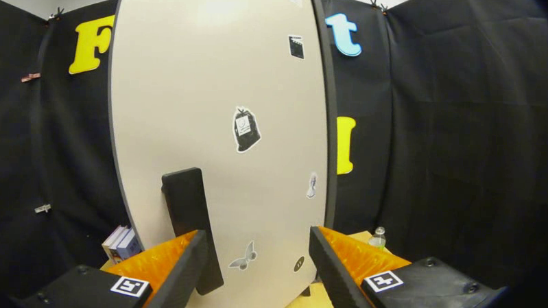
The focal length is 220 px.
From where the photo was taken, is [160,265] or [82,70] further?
[82,70]

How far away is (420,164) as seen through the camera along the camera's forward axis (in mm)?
996

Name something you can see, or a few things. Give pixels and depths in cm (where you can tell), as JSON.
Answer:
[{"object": "bottle", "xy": [377, 238], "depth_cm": 69.7}, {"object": "pale shoe cabinet door", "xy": [216, 108]}]

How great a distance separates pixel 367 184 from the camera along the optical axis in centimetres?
114.0

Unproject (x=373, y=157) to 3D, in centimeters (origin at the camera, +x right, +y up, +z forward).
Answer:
(52.6, -2.8, 111.1)

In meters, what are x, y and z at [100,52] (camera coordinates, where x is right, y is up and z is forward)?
(-0.734, 0.484, 0.648)

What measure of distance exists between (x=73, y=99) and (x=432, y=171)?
1721mm

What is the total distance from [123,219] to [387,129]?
138.3cm

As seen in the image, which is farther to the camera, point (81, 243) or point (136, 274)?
point (81, 243)

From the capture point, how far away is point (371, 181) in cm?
114.0

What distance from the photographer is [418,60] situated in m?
0.88

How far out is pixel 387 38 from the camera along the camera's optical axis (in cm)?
98.4

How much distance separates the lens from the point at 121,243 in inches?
19.51

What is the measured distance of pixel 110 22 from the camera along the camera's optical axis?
2.057ft

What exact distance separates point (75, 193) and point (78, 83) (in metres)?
0.56

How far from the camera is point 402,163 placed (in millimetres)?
1087

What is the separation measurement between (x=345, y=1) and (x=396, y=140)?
2.995ft

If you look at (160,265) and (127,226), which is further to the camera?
(127,226)
